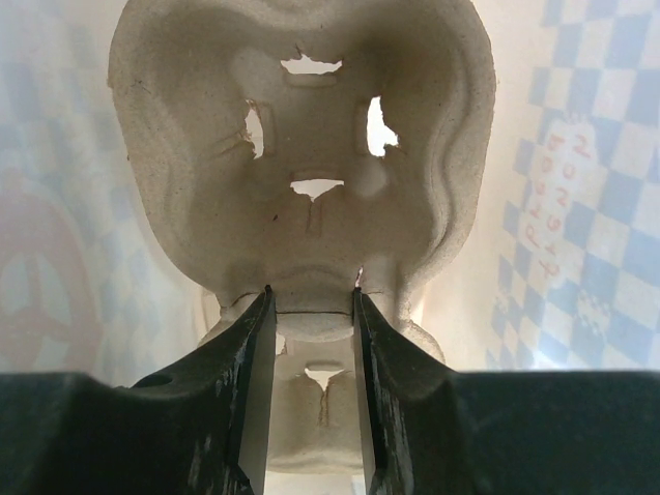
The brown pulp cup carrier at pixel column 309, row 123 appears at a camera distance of 6.0 inches.
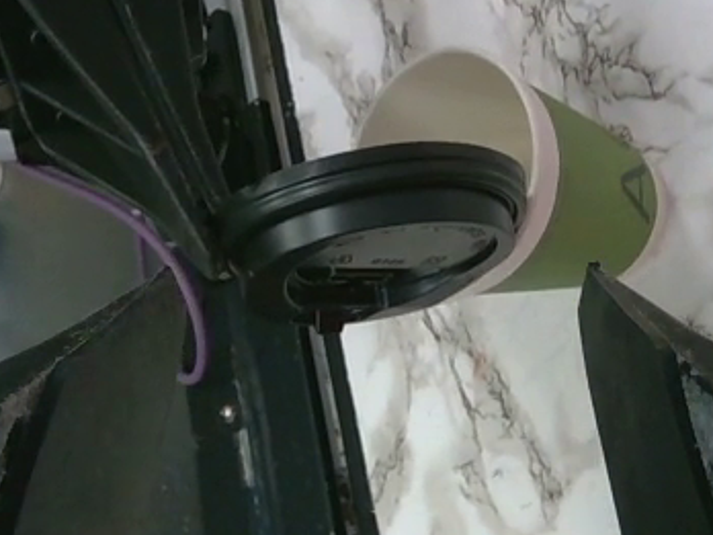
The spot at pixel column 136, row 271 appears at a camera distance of 25.6 inches.
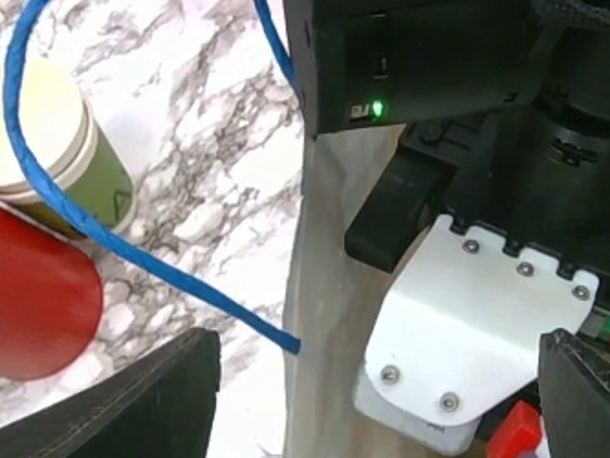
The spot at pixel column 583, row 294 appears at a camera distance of 8.9 inches.
